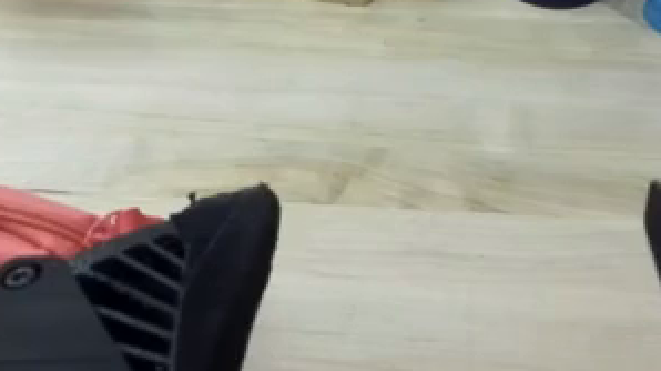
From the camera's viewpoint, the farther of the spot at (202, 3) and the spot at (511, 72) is the spot at (202, 3).
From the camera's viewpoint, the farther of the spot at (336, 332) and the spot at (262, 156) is the spot at (262, 156).
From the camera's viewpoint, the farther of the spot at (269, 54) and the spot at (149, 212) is the spot at (269, 54).
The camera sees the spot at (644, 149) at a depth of 41 cm.
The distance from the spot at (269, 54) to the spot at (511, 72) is 15 cm.
